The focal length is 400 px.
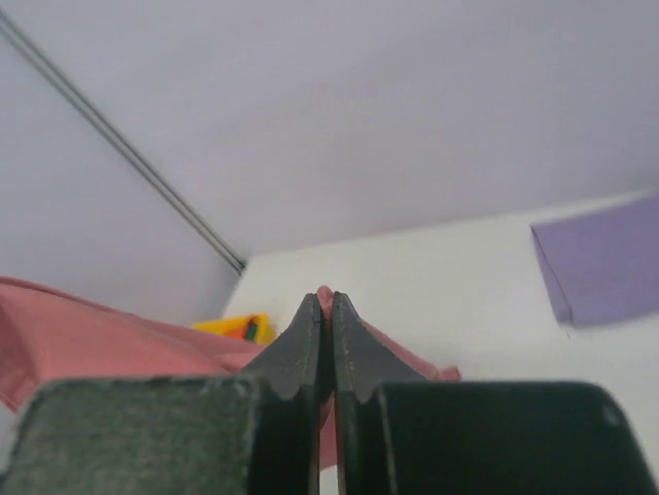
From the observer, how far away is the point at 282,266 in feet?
3.667

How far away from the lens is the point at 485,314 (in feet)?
2.430

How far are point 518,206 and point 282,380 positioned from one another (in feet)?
2.670

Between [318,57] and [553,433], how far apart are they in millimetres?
723

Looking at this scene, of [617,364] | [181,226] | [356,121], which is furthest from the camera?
[181,226]

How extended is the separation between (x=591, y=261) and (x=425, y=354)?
0.334 metres

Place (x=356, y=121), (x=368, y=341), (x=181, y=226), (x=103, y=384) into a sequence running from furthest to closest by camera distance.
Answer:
(x=181, y=226)
(x=356, y=121)
(x=368, y=341)
(x=103, y=384)

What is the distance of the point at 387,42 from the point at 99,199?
0.692 meters

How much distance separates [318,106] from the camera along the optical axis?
28.84 inches

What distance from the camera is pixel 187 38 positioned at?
0.698 m

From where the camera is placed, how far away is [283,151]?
830 millimetres

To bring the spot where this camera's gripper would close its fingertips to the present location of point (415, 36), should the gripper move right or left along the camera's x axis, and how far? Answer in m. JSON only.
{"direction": "right", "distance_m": 0.132}

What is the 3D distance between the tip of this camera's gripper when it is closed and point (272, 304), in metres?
0.895

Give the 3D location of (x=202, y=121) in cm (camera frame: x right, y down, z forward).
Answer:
(-26.3, -27.4, 82.4)

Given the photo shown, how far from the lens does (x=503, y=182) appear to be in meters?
0.751

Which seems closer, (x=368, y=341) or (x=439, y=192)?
(x=368, y=341)

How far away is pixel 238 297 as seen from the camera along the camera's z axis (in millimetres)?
1106

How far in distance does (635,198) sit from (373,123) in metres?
0.489

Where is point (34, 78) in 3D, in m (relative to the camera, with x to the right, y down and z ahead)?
(-0.583, -0.345, 0.783)

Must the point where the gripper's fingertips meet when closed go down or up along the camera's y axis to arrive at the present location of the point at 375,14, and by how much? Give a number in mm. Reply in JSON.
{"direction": "up", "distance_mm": 378}

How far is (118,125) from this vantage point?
0.895m

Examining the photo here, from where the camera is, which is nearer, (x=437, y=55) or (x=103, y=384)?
(x=103, y=384)

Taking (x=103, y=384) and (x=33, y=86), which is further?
(x=33, y=86)

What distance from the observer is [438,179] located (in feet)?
2.575

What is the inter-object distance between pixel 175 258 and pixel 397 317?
0.605m

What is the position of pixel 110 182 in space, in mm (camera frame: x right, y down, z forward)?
(-503, -164, 912)

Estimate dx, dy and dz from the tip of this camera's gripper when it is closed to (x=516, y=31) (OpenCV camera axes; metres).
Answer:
(0.268, -0.335, 0.415)
